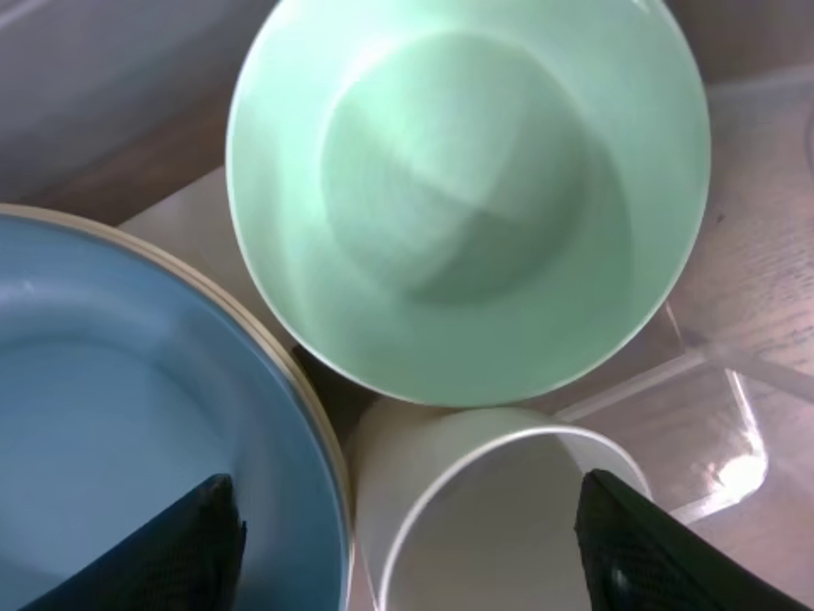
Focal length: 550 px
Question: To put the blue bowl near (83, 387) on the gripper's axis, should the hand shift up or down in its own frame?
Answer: Down

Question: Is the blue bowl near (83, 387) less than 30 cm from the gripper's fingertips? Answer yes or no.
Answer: Yes

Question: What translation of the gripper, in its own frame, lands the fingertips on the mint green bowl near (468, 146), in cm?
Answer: Right by 1.8 cm; up by 4.0 cm; forward by 11.3 cm

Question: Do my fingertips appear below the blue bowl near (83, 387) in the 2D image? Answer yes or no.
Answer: Yes

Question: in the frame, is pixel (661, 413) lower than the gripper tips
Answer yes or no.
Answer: No

